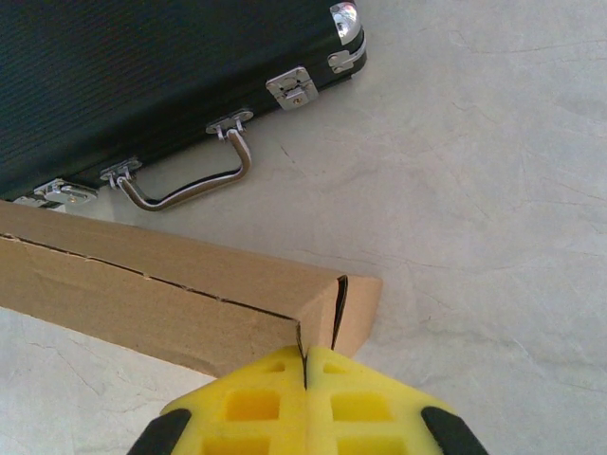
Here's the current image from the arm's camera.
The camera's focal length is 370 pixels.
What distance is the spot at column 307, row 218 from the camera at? 26.7 cm
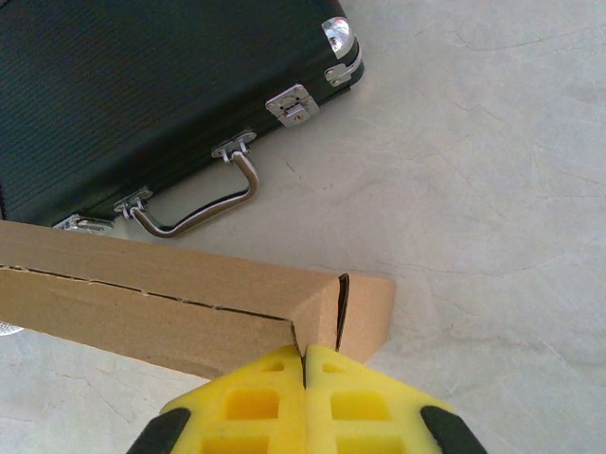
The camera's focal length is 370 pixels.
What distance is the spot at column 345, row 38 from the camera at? 20.8 cm
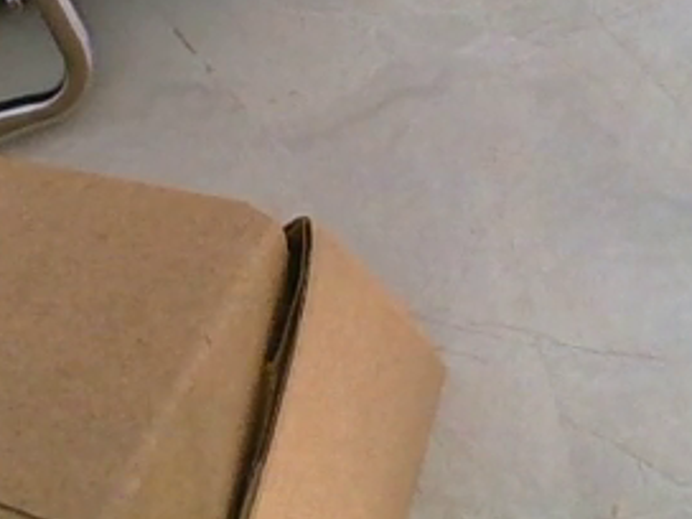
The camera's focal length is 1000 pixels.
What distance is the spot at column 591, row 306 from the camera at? 23.3 cm
